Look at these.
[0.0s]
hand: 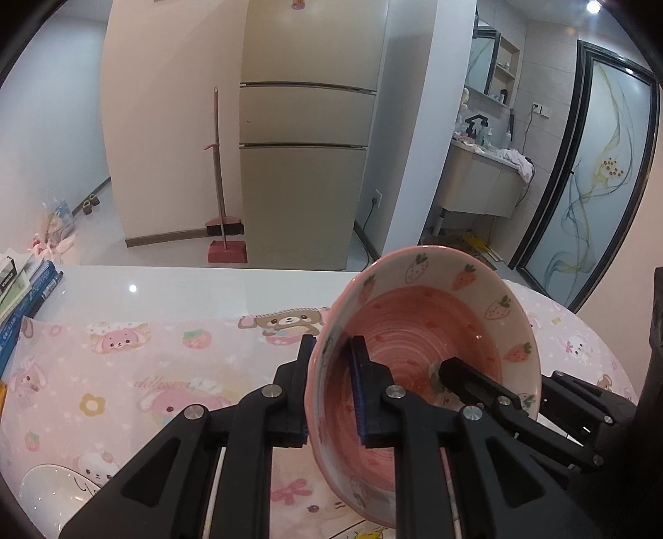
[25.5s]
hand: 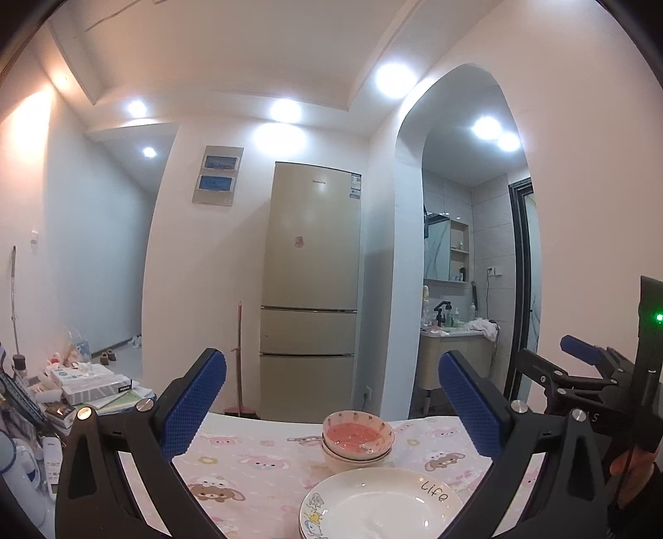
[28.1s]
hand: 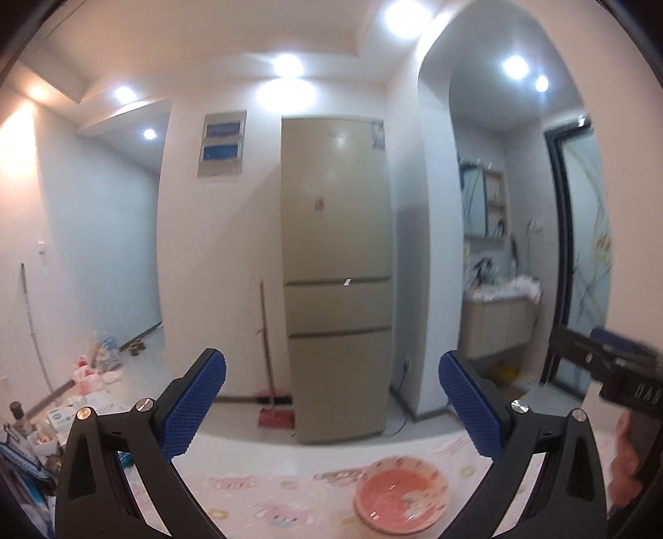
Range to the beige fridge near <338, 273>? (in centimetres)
116.5 cm.
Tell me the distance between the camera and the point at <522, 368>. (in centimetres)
172.1 cm.
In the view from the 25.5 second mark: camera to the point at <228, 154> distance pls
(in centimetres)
174.4 cm.
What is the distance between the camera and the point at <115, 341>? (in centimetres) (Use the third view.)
212.4 cm.
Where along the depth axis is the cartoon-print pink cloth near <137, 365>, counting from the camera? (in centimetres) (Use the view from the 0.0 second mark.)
18.5 cm.
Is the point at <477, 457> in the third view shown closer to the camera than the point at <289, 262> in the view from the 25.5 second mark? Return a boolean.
True
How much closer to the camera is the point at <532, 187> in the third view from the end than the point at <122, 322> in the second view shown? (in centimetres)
124.7 cm.
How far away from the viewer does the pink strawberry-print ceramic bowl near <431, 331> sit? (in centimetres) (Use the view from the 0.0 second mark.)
14.7 cm.
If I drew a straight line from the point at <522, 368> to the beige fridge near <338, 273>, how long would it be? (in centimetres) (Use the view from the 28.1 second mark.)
199.6 cm.
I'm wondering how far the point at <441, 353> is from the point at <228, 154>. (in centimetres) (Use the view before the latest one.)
218.9 cm.
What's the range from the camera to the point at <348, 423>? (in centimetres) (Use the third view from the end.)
10.6 cm.
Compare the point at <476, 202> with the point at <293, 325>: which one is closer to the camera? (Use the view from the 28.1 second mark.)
The point at <293, 325>.
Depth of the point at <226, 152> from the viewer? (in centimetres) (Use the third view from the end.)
118.2 cm.
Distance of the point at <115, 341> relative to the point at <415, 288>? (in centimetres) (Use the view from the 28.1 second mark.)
317.1 cm.
